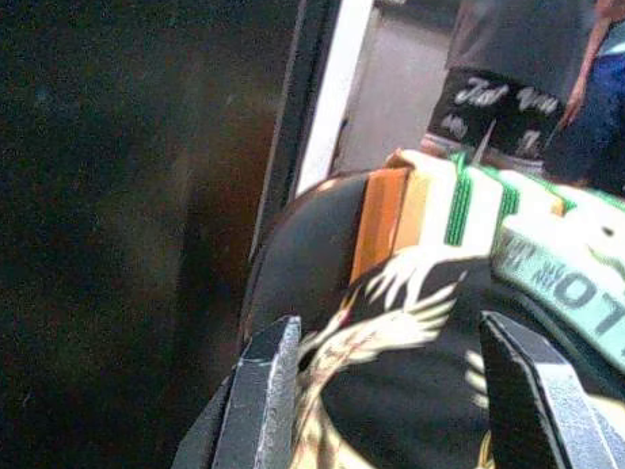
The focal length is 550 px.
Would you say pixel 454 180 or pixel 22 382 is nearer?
pixel 22 382

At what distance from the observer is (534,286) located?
0.293m

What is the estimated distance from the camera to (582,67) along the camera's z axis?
46.58 inches

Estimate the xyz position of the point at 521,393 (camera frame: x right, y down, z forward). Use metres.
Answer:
(0.032, 0.025, 0.084)

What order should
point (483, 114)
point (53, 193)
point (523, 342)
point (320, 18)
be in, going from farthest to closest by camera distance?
point (483, 114)
point (320, 18)
point (53, 193)
point (523, 342)

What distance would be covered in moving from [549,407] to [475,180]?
355mm

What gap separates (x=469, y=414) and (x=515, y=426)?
0.591ft

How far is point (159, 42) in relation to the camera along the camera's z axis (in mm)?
187

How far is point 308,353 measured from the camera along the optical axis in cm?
32.6

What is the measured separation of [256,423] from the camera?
0.253 feet

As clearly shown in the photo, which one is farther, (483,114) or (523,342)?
(483,114)

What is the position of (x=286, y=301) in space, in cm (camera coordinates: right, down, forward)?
(-2.3, 6.1, 50.2)

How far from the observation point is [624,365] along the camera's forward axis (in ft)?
0.858

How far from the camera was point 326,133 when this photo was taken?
1066 mm

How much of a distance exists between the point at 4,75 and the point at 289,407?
0.331 feet

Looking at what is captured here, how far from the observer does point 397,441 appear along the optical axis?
0.820ft

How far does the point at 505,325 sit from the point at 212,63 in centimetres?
17.3

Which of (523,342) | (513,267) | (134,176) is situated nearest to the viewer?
(523,342)

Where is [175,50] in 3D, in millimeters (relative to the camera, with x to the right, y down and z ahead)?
(-48, -64, 198)

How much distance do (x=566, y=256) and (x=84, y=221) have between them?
241 millimetres

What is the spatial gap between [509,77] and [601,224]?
902mm

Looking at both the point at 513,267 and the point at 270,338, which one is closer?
the point at 270,338

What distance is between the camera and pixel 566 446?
70 mm
